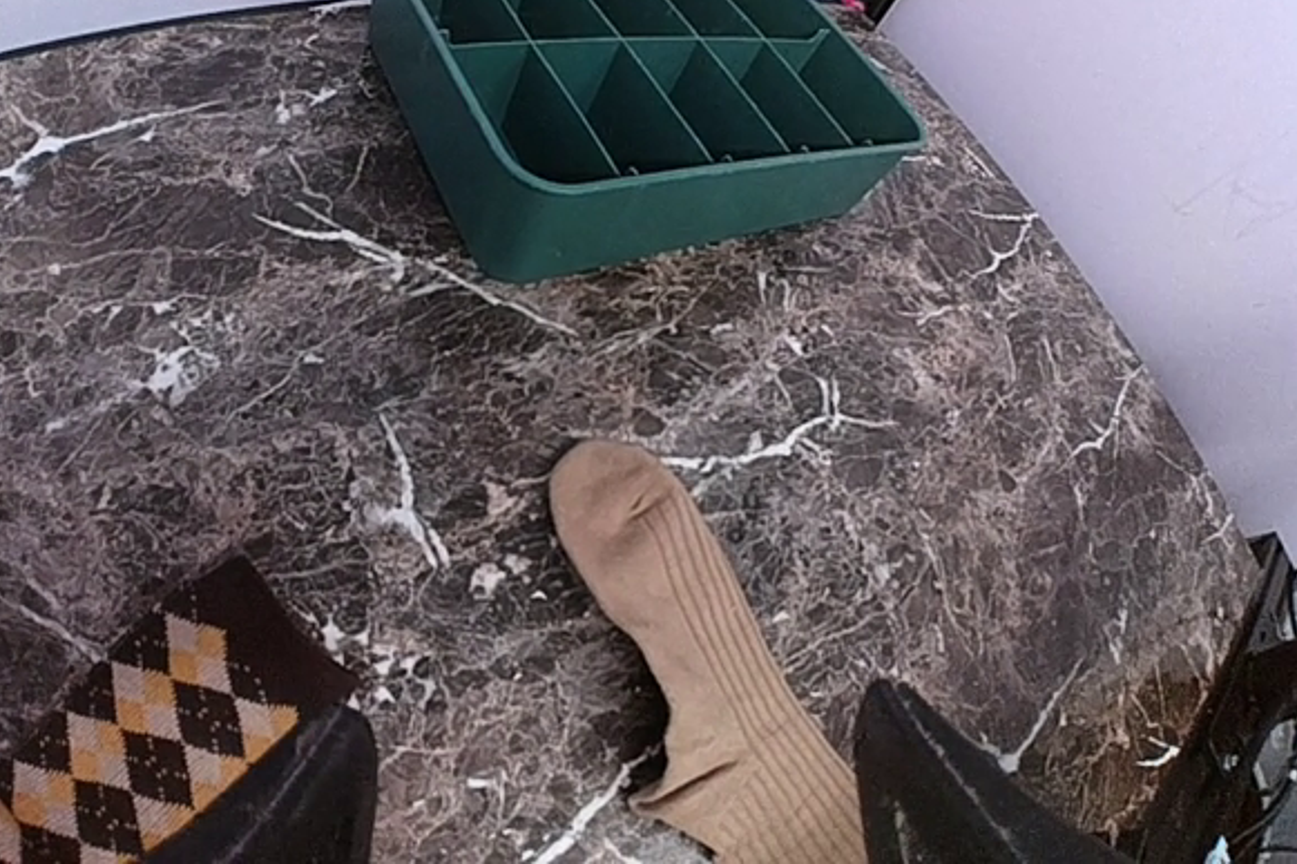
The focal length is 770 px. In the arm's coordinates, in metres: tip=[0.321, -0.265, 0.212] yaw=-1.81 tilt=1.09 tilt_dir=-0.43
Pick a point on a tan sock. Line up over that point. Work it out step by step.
Tan sock: pixel (684, 630)
Spot straight below the gripper: (420, 783)
Gap right in the picture ≈ 0.105 m
Gap up in the picture ≈ 0.069 m
Picture right, in the arm's axes = (cos(yaw), sin(yaw)) = (cos(-1.81), sin(-1.81)) = (-0.237, -0.972)
Picture up, in the arm's axes = (-sin(yaw), cos(yaw)) = (0.972, -0.237)
Move = gap right * picture right + gap up * picture up = 0.105 * (-0.237, -0.972) + 0.069 * (0.972, -0.237) = (0.042, -0.118) m
Target = tip + move = (0.321, -0.265) + (0.042, -0.118) = (0.363, -0.383) m
Distance to move = sqrt(0.042^2 + (-0.118)^2) = 0.125 m
Lined up before moving (within 0.02 m)? 0.125 >= 0.02, so no
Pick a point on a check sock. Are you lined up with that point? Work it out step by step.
Check sock: pixel (141, 733)
Spot straight below the gripper: (420, 783)
Gap right in the picture ≈ -0.102 m
Gap up in the picture ≈ 0.001 m
Picture right, in the arm's axes = (cos(yaw), sin(yaw)) = (cos(-1.81), sin(-1.81)) = (-0.237, -0.972)
Picture up, in the arm's axes = (-sin(yaw), cos(yaw)) = (0.972, -0.237)
Move = gap right * picture right + gap up * picture up = -0.102 * (-0.237, -0.972) + 0.001 * (0.972, -0.237) = (0.025, 0.099) m
Target = tip + move = (0.321, -0.265) + (0.025, 0.099) = (0.346, -0.166) m
Distance to move = sqrt(0.025^2 + 0.099^2) = 0.102 m
Lined up (within 0.02 m)? 0.102 >= 0.02, so no
